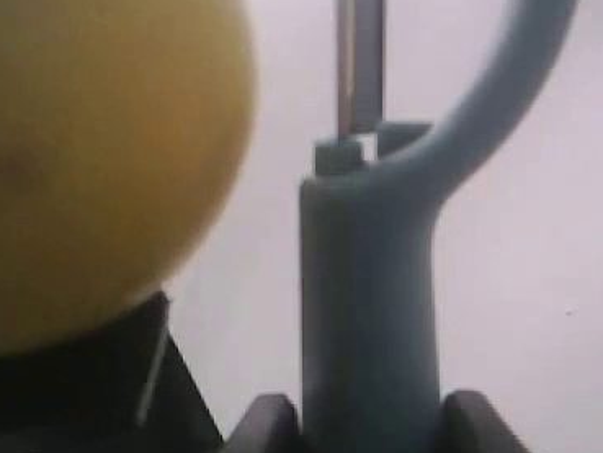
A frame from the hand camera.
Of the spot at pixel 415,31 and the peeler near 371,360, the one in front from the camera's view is the peeler near 371,360.
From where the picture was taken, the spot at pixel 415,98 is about 30.3 centimeters away.
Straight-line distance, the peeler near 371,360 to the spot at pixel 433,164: 2.7 centimeters.
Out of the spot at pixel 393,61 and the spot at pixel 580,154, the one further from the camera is the spot at pixel 393,61.
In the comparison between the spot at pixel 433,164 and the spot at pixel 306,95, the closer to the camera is the spot at pixel 433,164.
